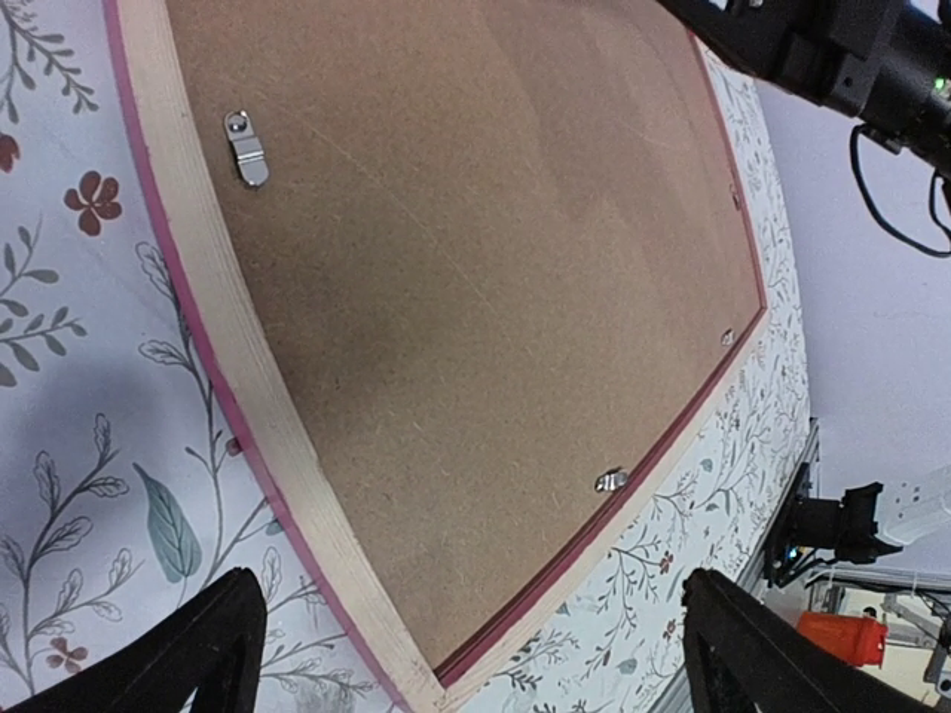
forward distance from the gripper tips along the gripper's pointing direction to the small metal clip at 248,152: 7 centimetres
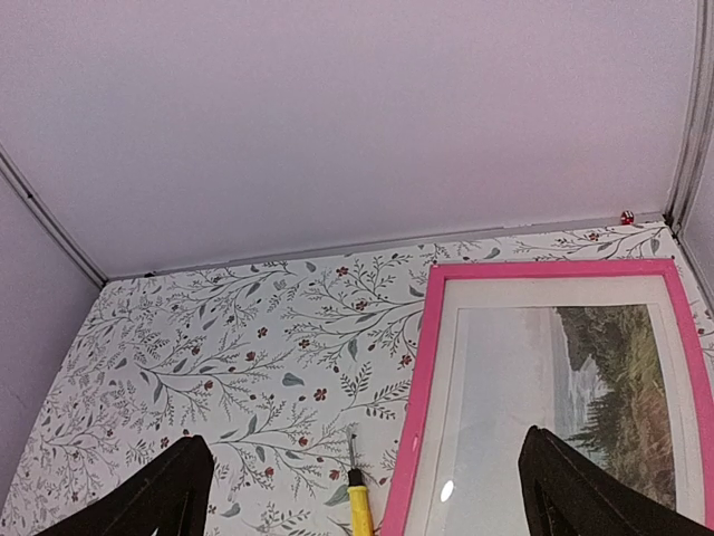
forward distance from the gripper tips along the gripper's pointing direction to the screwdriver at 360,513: 12 centimetres
